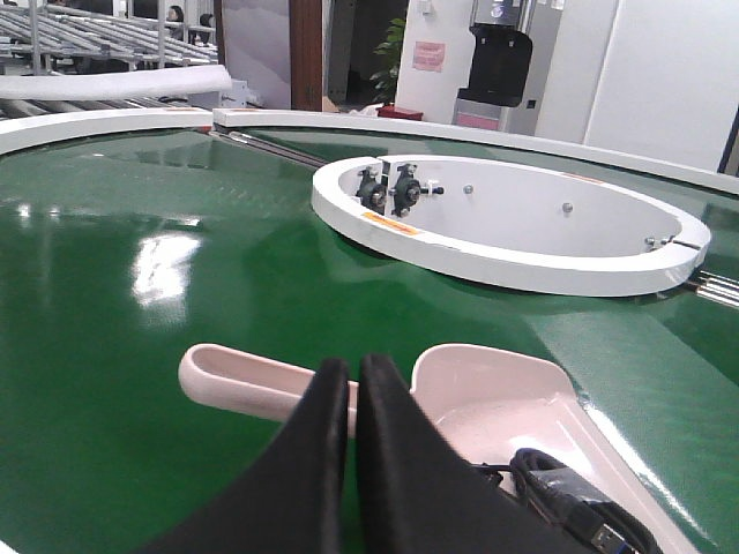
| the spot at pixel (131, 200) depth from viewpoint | 77.2 cm |
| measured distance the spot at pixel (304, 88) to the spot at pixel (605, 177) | 104.9 cm |
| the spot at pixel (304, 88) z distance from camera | 198.1 cm |
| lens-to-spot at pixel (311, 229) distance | 74.8 cm |
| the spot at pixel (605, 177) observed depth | 140.9 cm |
